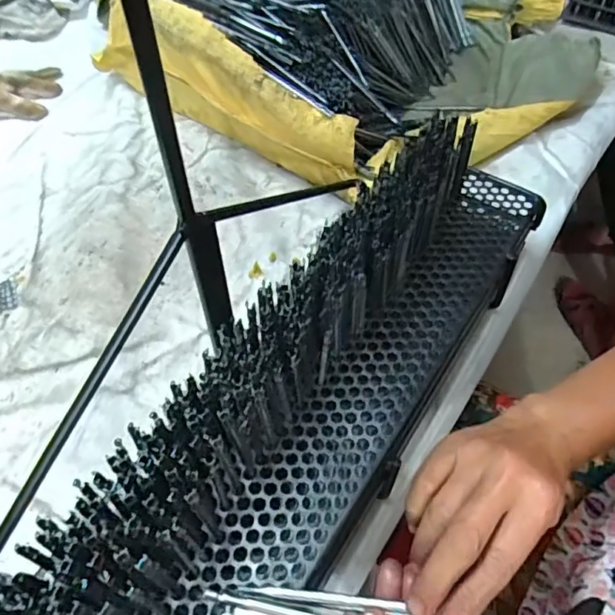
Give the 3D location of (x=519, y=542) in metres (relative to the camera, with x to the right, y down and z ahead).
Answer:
(0.110, 0.120, 0.284)

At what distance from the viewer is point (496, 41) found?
804mm

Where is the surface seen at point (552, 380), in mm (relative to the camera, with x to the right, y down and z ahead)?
(531, 154, 1155)

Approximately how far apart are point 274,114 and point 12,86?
41.3 cm

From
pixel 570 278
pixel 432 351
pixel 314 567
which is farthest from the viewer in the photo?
pixel 570 278

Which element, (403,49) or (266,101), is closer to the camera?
(266,101)

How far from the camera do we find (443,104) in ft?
2.435

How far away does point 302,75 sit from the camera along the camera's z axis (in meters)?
0.578

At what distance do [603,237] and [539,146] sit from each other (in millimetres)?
814

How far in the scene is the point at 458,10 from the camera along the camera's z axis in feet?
2.699

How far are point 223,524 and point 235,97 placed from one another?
0.442 m

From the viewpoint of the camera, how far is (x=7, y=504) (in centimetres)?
45.2

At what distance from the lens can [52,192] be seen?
0.659 m

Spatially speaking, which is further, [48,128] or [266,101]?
[48,128]

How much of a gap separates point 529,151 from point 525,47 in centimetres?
22.6

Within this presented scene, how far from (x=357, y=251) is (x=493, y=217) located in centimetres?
18.3

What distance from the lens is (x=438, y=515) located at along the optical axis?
294 millimetres

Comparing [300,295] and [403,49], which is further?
[403,49]

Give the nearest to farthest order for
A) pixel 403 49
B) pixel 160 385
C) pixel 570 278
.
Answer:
pixel 160 385
pixel 403 49
pixel 570 278

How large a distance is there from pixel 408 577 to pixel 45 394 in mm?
344

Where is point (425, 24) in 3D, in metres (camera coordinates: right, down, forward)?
(0.170, -0.408, 0.736)

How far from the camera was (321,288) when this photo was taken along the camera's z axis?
1.226 ft

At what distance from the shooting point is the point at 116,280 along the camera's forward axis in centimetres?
56.4
